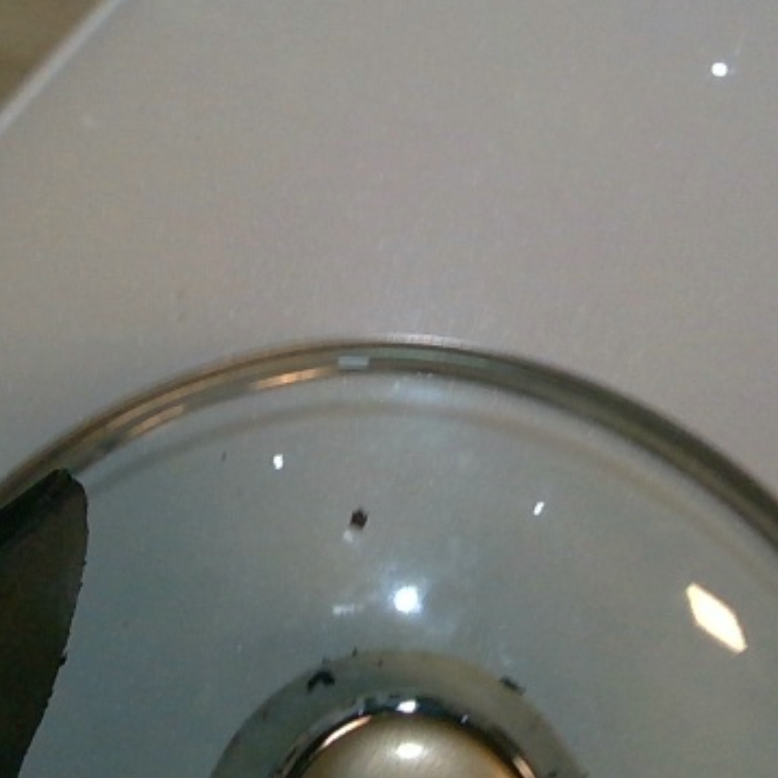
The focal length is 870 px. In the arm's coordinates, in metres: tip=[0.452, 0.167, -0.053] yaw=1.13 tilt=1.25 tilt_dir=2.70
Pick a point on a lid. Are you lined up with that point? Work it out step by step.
Lid: at (385, 511)
Where the gripper would land, going straight down: (386, 768)
Gap right in the picture ~ 0.000 m
Gap up in the picture ~ 0.056 m
Picture right, in the arm's axes = (cos(yaw), sin(yaw)) = (cos(1.13), sin(1.13)) = (0.427, 0.904)
Picture up, in the arm's axes = (-sin(yaw), cos(yaw)) = (-0.904, 0.427)
Move = gap right * picture right + gap up * picture up = 0.000 * (0.427, 0.904) + 0.056 * (-0.904, 0.427) = (-0.051, 0.024) m
Target = tip + move = (0.452, 0.167) + (-0.051, 0.024) = (0.401, 0.191) m
Distance to move = sqrt((-0.051)**2 + 0.024**2) = 0.056 m
Lined up (within 0.02 m)? 0.056 >= 0.02, so no
